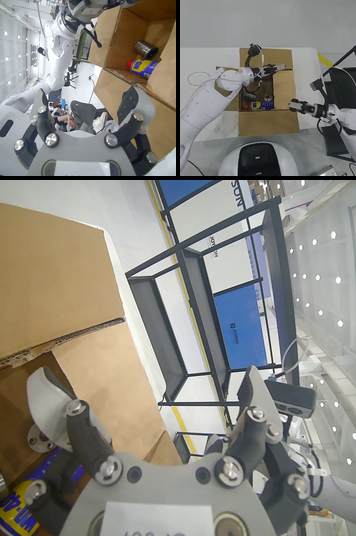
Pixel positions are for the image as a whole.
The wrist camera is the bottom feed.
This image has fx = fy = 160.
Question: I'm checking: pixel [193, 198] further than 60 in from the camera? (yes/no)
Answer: Yes.

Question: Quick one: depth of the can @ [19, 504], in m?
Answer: About 0.162 m.

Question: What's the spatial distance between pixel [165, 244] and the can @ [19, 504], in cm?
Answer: About 287.4 cm.

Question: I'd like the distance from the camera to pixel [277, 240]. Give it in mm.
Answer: About 514 mm.

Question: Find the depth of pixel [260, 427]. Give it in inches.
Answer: About 2.8 in.

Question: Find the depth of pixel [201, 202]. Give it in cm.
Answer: About 217.5 cm.

